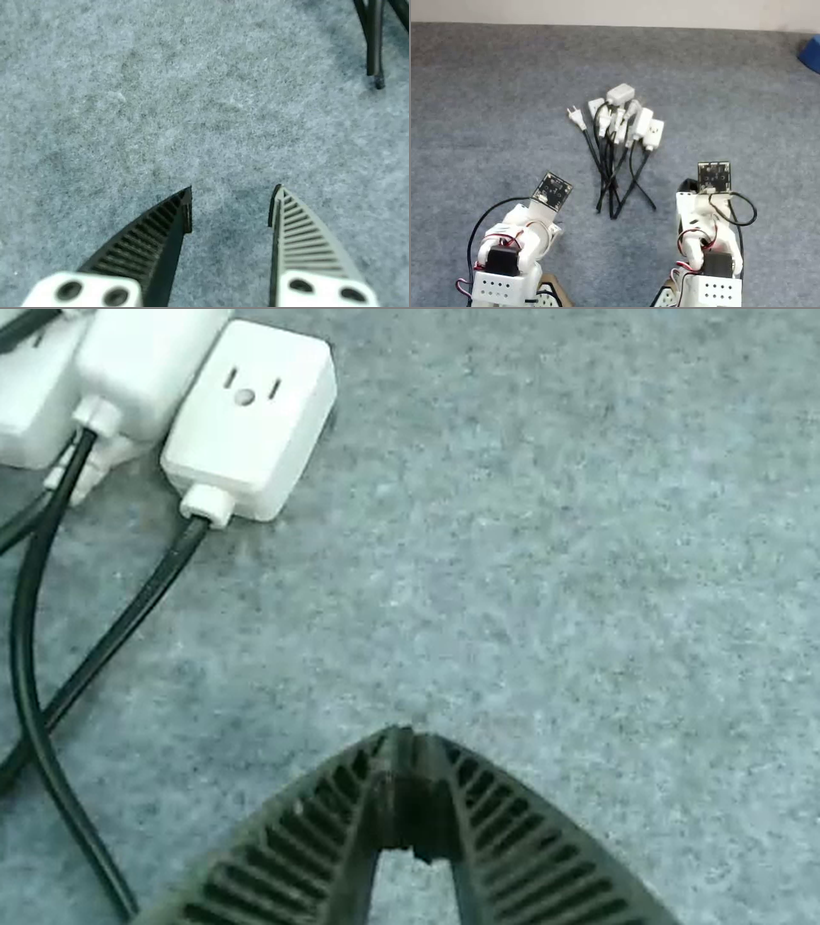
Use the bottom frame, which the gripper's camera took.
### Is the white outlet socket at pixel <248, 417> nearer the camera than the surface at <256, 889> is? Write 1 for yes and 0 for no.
0

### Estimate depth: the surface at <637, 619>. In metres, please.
0.189 metres

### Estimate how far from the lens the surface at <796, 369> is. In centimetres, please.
23.1 centimetres

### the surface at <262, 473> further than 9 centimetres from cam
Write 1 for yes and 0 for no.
1

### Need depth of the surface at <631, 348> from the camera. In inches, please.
9.2 inches

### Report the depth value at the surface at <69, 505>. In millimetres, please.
197 millimetres

